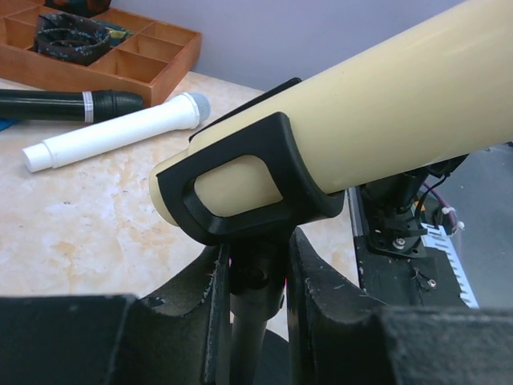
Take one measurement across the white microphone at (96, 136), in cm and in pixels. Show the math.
Physical span ≈ 22.6 cm
Edge pixels: (25, 158), (209, 104)
Apparent span = √((209 − 25)² + (158 − 104)²) = 192 px
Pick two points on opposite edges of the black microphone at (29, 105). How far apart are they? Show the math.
Physical span ≈ 3.2 cm
Edge pixels: (29, 118), (30, 90)
Apparent span = √((30 − 29)² + (118 − 90)²) = 28 px
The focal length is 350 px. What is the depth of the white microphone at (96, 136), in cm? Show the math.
Distance from the camera = focal length × physical span / apparent span = 350 × 22.6 / 192 = 41.2 cm
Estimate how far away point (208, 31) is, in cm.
65.5
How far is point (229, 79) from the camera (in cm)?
70.5
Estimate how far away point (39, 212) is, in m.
0.323
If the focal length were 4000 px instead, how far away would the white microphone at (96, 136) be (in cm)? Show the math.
Distance from the camera = focal length × physical span / apparent span = 4000 × 22.6 / 192 = 470.8 cm
